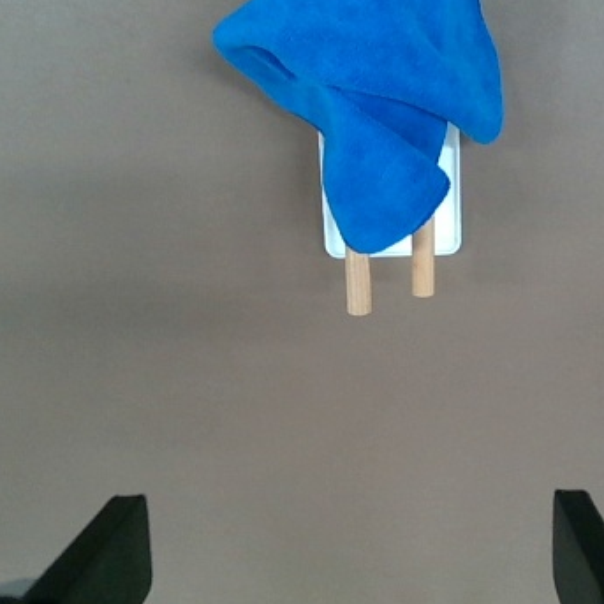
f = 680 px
Prompt: how far from the towel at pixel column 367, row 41 are the gripper tips right now
Measure in centimeters.
Response: About 25.9 centimeters

